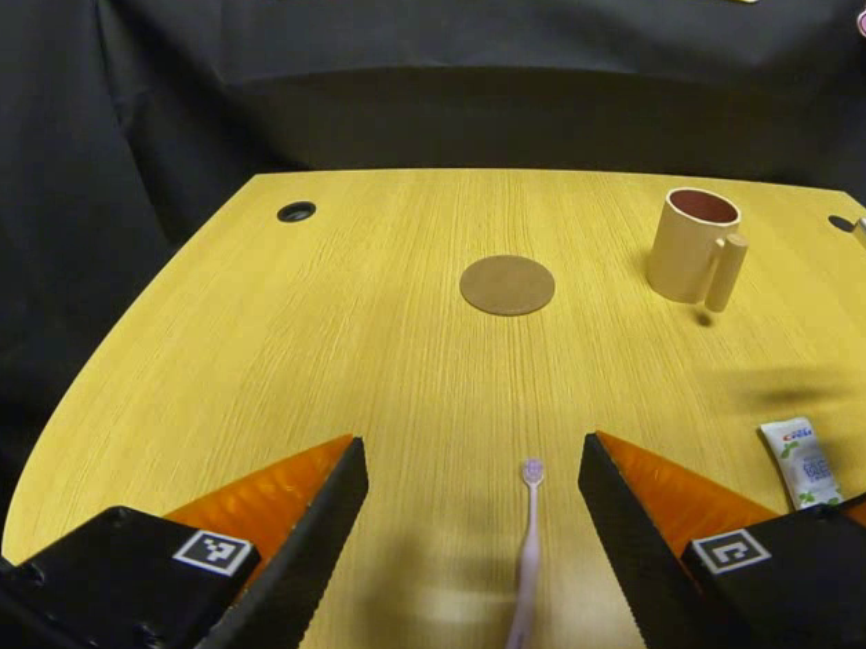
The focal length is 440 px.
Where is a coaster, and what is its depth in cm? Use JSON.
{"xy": [505, 287], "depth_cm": 43.9}
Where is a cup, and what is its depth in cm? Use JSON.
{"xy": [694, 245], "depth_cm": 37.8}
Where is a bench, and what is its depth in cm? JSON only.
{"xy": [266, 343], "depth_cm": 35.9}
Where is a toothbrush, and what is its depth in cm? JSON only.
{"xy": [527, 571], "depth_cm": 19.9}
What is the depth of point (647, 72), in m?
0.59
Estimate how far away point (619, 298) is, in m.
0.43
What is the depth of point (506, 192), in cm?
64.2
